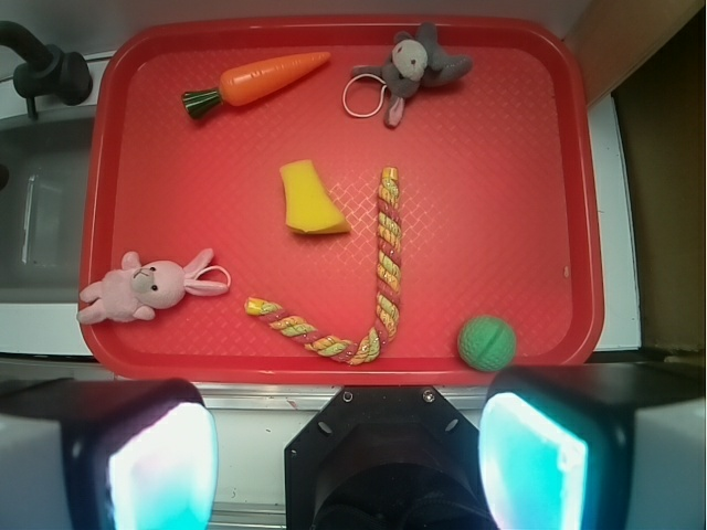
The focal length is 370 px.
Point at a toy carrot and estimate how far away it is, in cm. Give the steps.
Pixel: (260, 80)
Edge pixels: (183, 103), (327, 60)
Apparent span = √((327 − 183)² + (103 − 60)²) = 150 px
Real span ≈ 12.3 cm
Distance from the camera = focal length × real span / apparent span = 370 × 12.3 / 150 = 30.3 cm
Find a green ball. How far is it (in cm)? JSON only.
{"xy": [487, 341], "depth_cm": 25.6}
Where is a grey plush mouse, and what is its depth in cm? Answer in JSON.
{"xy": [411, 66], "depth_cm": 27.3}
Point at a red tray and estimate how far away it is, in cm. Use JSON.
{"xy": [486, 133], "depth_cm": 29.7}
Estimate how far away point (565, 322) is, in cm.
28.1
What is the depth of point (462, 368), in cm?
27.0
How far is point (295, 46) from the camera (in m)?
0.311
